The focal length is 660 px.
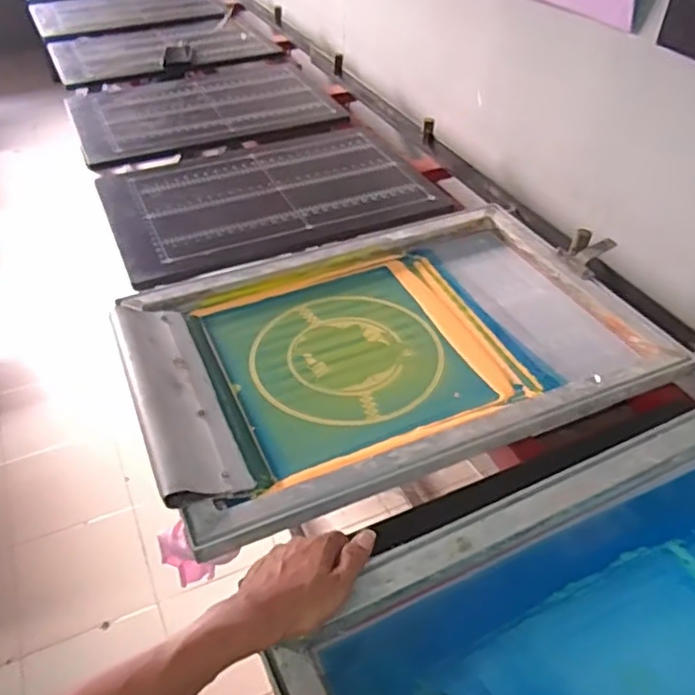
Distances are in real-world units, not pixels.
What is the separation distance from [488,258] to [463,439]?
1.382 feet

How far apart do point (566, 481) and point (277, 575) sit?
0.296 metres

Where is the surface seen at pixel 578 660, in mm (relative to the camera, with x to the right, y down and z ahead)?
(189, 256, 527)

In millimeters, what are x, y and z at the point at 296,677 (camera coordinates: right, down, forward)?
(-40, 257, 503)

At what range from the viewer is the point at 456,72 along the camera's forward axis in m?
1.411

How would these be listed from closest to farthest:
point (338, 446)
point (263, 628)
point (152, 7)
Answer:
point (263, 628) → point (338, 446) → point (152, 7)

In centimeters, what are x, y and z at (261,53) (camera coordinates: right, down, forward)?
(-23.3, -79.3, 179.9)

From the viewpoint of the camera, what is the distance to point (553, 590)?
0.568 metres

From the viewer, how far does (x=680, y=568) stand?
57.4cm

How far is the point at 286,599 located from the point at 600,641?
26.6 centimetres

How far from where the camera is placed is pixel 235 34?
183.7 centimetres

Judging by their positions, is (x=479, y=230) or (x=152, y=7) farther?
(x=152, y=7)

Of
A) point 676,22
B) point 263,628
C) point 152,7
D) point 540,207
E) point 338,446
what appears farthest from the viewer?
point 152,7

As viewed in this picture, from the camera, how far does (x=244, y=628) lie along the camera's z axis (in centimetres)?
47.1

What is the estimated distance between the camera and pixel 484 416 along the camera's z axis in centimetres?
77.9

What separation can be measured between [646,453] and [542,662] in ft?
0.787

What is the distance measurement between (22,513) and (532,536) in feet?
4.766

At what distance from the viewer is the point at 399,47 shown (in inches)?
62.35

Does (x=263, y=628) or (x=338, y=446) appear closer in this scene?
(x=263, y=628)

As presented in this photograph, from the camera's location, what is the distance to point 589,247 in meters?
1.009

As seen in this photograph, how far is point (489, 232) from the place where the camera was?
1.108 m

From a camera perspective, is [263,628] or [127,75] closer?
[263,628]

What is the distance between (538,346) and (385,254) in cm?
30.1
